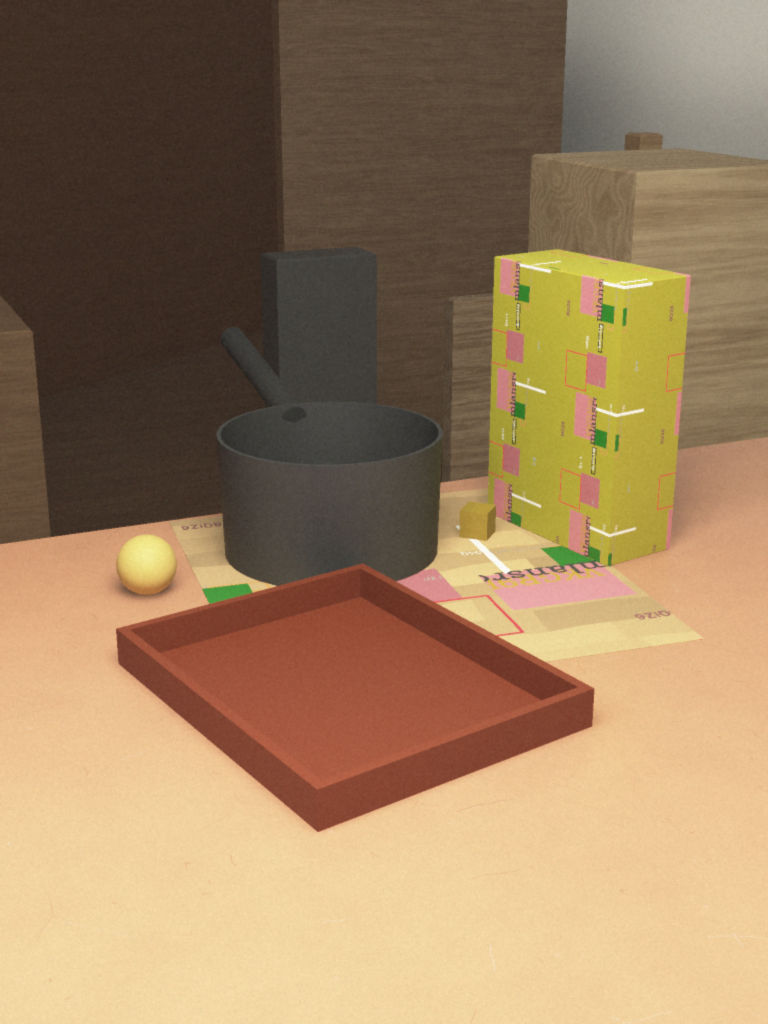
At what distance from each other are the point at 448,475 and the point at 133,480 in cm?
129.9

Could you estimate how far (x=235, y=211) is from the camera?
520.6 cm

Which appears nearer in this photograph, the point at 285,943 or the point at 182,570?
the point at 285,943

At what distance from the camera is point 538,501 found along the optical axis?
1.073 m

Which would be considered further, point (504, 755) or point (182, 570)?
point (182, 570)

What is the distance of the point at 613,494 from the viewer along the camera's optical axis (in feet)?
3.285

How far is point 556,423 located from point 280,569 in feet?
0.788

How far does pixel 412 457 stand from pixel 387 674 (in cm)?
18.7

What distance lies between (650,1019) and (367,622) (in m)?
0.403

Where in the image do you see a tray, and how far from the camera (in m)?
[351,690], 0.825 m

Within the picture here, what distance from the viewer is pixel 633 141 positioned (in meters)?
2.358

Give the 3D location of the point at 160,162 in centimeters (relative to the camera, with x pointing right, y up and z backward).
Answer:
(-78.9, 123.4, -479.7)

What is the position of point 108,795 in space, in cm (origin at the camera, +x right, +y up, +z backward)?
(-14.6, -15.0, -72.0)

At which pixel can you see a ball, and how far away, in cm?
(146, 564), 94.7 cm

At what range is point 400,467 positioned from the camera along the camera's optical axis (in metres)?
0.963

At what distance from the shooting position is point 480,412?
266.4 cm

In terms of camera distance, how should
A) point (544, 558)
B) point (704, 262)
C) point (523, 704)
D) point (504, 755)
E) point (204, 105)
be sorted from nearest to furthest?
point (504, 755) → point (523, 704) → point (544, 558) → point (704, 262) → point (204, 105)

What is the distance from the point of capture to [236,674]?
33.27 inches

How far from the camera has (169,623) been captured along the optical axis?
2.860ft
